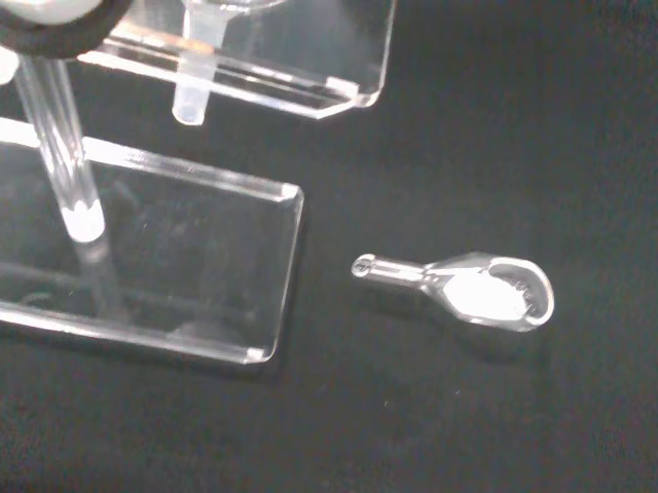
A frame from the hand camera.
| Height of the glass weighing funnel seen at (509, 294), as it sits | 2.4 centimetres |
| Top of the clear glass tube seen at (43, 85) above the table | 12.0 centimetres |
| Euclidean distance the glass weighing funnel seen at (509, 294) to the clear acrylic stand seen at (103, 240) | 20.7 centimetres |
